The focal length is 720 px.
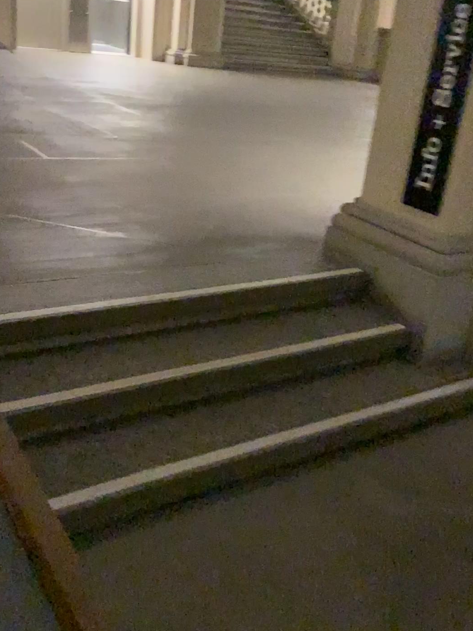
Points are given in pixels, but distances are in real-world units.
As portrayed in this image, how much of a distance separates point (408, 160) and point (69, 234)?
5.05 ft

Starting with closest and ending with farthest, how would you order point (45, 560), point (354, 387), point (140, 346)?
point (45, 560) < point (140, 346) < point (354, 387)

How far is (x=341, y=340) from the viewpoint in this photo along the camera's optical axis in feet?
9.25

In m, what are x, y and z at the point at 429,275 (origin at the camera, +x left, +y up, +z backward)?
(-0.79, 0.16, -2.93)

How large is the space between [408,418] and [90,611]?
1.67 metres

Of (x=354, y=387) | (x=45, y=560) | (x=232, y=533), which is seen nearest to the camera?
(x=45, y=560)

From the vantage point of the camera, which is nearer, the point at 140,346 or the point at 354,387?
the point at 140,346

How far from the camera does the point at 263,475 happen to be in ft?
7.91

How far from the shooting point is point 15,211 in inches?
139

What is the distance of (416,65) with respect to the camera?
2956mm

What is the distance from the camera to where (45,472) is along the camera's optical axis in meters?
2.09

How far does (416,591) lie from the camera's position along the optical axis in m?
2.00

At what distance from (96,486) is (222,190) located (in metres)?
2.58

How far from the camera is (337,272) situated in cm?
312

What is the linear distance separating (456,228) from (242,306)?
3.08 ft

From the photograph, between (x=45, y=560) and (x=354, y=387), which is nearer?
(x=45, y=560)

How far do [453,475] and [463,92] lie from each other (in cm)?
145

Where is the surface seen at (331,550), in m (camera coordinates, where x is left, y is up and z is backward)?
(-0.28, -0.69, -2.12)

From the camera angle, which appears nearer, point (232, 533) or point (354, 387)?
point (232, 533)

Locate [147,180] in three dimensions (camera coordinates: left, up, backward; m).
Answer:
(0.53, 0.81, -4.36)

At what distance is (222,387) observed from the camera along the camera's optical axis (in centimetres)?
260

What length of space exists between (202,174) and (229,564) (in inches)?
121

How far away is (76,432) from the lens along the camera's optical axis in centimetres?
227
